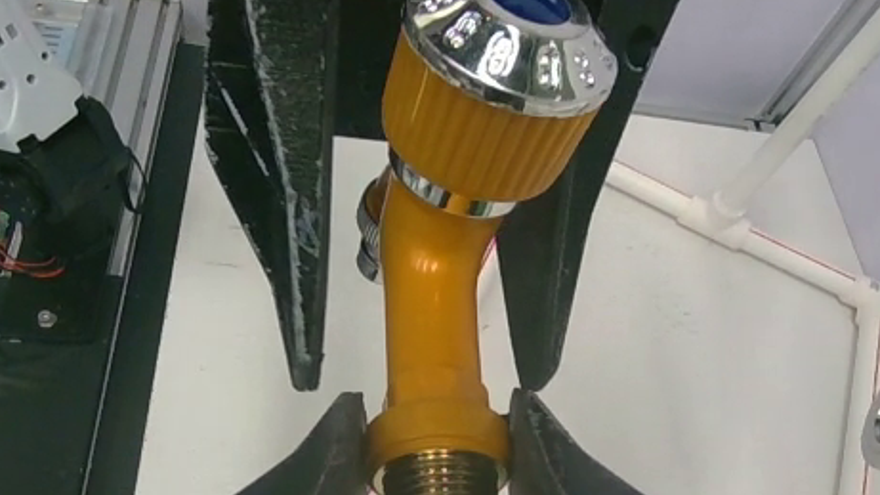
How far forward, along the gripper's axis, is the chrome cap near (x=499, y=29) from the tips of the jaws? Answer in a sentence. The approach-axis offset between the TCP and the chrome cap near (x=499, y=29) is 0.031 m.
Side offset from my fingertips to the chrome cap near (x=499, y=29)? Answer in a sentence. Compared with the fingertips, the chrome cap near (x=499, y=29) sits off to the side by 0.009 m right.
